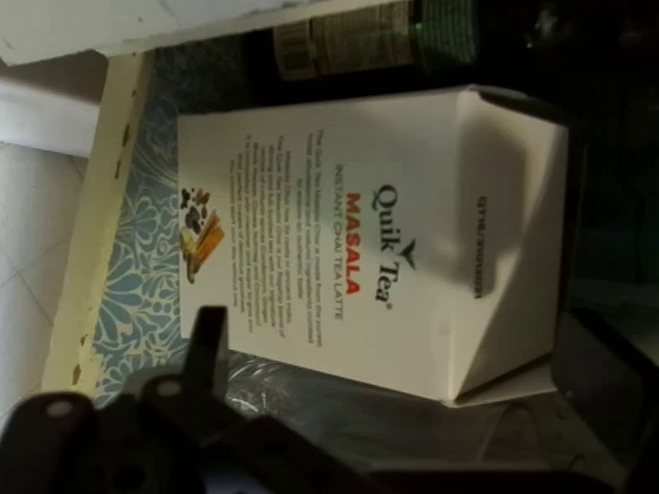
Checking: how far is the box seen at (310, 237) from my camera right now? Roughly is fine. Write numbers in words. Twenty-one centimetres.
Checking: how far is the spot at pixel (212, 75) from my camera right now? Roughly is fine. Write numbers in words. Twenty-six centimetres.
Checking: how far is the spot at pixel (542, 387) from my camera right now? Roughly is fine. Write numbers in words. Twenty centimetres.
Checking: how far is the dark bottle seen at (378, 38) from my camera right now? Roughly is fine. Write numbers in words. Twenty-four centimetres.
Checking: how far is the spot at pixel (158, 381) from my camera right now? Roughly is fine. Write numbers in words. Eleven centimetres.
